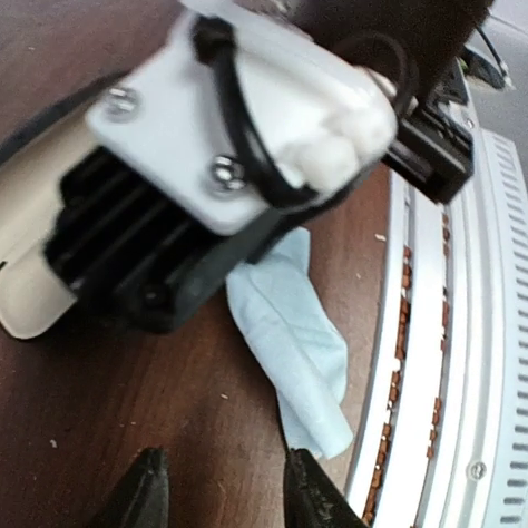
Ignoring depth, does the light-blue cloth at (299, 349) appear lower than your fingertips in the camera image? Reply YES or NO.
NO
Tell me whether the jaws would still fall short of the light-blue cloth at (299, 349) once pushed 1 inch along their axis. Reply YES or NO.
YES
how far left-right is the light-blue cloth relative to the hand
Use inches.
right: 1.3 inches
